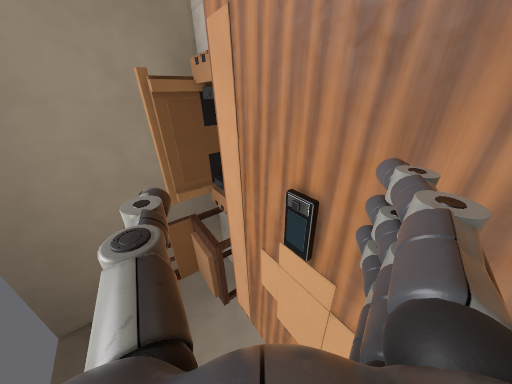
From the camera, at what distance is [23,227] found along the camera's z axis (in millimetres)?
1892

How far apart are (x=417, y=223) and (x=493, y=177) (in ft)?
0.72

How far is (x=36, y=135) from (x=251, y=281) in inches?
92.57

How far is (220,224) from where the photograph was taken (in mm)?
3366

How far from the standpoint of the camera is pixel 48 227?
2.00 metres

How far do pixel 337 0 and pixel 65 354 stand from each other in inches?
151.40

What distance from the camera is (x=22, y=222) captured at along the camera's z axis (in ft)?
6.15

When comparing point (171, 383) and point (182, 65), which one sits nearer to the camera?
point (171, 383)

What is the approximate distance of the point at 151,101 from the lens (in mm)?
1656

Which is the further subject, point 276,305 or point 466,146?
point 276,305

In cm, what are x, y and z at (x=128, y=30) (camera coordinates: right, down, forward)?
(-123.2, -156.1, 184.4)

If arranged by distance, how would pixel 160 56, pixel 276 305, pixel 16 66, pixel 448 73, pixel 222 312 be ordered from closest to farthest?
pixel 448 73 < pixel 276 305 < pixel 16 66 < pixel 160 56 < pixel 222 312

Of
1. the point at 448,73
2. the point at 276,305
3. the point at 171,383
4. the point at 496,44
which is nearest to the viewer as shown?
the point at 171,383

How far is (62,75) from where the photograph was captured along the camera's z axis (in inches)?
66.84

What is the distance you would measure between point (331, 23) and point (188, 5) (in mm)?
2633

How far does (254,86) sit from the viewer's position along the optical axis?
1.455 feet

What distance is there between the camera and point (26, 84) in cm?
159.9

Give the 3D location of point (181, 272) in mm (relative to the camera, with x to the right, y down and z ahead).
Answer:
(-953, 1030, 2439)

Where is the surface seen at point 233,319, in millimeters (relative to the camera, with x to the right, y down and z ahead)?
(-306, 1735, 2595)

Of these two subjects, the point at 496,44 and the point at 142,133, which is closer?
the point at 496,44

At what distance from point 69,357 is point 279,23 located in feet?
12.24

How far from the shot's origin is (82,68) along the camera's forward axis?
1.75 meters

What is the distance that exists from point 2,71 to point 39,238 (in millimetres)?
1540
